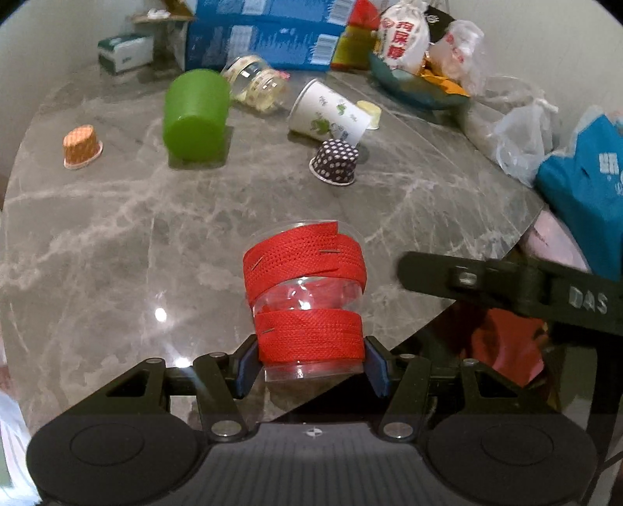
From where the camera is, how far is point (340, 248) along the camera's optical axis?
0.136m

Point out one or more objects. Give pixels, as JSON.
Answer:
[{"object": "red-taped clear cup", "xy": [308, 304]}]

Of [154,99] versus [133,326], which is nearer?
[133,326]

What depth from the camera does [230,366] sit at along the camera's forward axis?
10.4cm

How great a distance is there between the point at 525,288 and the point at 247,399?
0.500ft

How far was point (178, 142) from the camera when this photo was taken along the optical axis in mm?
223

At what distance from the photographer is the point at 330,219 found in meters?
0.249

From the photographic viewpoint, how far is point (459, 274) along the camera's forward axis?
11.2 centimetres

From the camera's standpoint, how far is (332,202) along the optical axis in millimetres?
261

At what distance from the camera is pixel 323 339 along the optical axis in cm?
12.2

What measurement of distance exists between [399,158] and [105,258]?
34.6 centimetres

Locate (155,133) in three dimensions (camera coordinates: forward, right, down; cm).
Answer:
(26.4, -17.5, -15.9)

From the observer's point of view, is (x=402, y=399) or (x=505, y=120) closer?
(x=402, y=399)

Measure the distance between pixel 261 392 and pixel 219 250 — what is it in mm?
105

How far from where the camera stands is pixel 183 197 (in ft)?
0.731

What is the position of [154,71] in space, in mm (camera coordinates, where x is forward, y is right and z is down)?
(366, -280, -363)

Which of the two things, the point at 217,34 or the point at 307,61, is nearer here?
the point at 217,34

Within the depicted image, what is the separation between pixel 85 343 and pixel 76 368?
0.059ft
